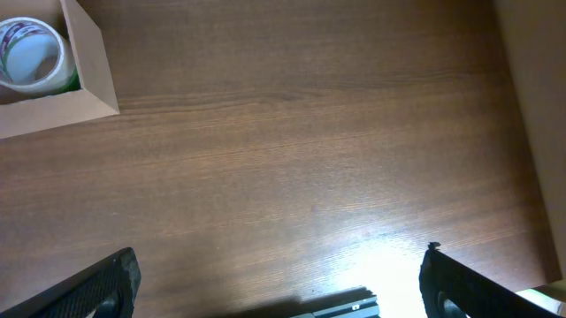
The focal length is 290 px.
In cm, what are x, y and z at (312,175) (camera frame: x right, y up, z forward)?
(5.1, -2.7, 45.2)

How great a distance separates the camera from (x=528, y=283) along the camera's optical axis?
1.582 ft

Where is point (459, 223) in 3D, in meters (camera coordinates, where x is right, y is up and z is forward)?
(0.300, -0.111, 0.478)

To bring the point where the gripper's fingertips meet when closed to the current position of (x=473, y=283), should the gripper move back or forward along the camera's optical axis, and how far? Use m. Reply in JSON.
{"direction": "back", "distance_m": 0.024}

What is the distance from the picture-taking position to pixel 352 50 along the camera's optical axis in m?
0.490

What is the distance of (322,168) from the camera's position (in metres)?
0.455

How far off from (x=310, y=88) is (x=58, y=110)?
35.0 centimetres

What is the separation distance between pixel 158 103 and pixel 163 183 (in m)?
0.120

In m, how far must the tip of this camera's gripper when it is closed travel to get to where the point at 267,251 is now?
0.349

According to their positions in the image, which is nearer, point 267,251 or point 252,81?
point 267,251

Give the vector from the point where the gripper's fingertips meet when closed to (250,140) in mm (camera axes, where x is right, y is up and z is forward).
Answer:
(-46, 63, 350)

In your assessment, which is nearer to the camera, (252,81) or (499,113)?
(252,81)

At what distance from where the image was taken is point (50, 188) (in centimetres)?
39.6

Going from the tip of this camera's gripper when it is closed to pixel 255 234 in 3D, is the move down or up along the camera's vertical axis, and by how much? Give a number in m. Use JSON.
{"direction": "down", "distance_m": 0.079}

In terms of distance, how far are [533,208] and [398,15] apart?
419 millimetres

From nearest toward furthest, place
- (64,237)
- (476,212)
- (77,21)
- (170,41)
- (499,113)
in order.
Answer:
(77,21)
(64,237)
(170,41)
(476,212)
(499,113)

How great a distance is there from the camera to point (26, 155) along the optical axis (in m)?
0.397

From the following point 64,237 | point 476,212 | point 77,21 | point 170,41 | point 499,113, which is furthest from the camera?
point 499,113

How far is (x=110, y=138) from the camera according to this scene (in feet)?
1.364

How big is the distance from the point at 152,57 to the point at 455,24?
0.538 m

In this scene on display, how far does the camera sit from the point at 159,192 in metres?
0.416

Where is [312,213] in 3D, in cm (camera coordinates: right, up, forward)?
(5.0, -8.5, 44.4)

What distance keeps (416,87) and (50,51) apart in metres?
0.565

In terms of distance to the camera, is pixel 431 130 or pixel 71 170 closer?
pixel 71 170

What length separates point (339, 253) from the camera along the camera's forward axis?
44.2 cm

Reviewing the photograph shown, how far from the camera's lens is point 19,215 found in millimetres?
386

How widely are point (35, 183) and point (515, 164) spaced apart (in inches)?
30.23
